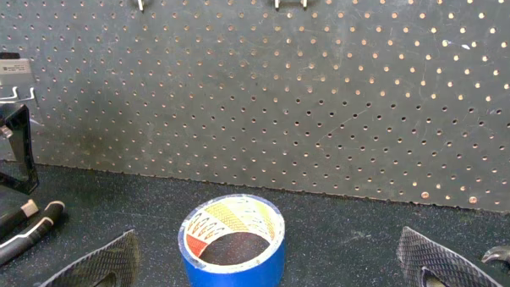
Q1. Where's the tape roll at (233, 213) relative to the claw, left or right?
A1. left

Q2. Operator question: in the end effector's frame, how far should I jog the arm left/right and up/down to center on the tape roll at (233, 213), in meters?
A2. left by 0.039 meters; down by 0.119 meters

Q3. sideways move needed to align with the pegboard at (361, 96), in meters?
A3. right by 0.094 meters

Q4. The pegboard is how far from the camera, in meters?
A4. 0.295 meters

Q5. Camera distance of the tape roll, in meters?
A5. 0.281 meters

